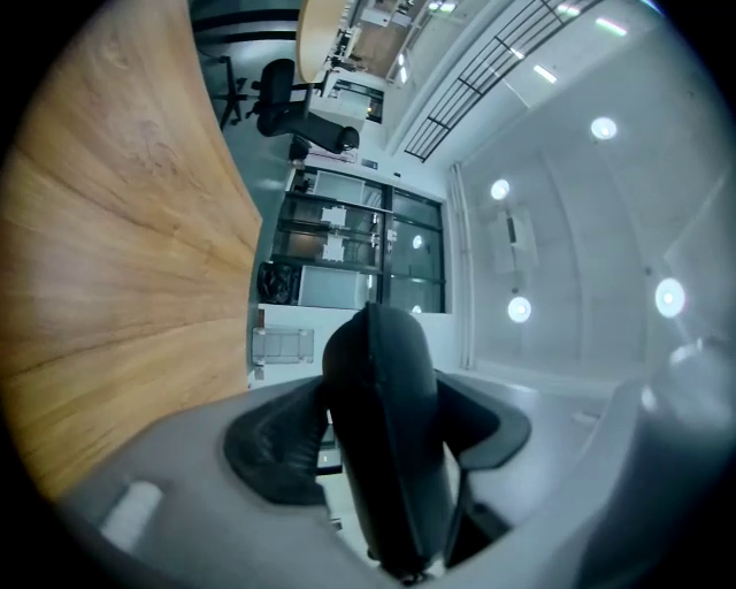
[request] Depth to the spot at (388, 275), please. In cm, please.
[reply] ~401 centimeters.
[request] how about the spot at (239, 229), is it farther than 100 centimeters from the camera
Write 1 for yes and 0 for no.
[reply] 0
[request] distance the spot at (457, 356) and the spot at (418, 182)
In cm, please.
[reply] ~486 centimeters.
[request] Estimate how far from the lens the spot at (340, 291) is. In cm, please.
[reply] ~368 centimeters.
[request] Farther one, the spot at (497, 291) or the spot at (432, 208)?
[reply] The spot at (432, 208).
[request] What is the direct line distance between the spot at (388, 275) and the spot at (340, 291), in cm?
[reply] ~115 centimeters.
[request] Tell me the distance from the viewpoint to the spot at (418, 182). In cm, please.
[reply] ~439 centimeters.
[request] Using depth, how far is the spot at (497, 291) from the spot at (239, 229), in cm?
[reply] ~486 centimeters.
